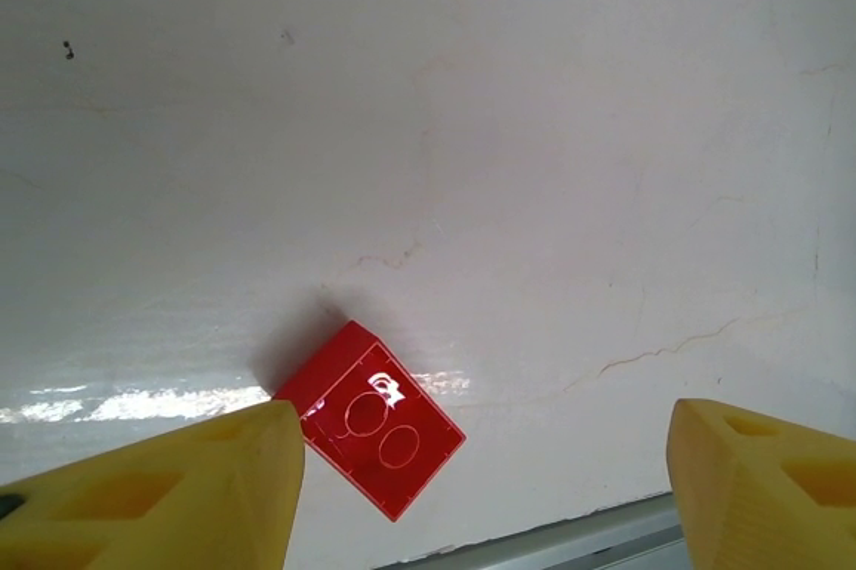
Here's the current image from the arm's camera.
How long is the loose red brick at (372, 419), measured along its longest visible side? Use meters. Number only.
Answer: 0.052
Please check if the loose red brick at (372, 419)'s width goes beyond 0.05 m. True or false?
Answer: False
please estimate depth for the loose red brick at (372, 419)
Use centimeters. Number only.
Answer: 16.0
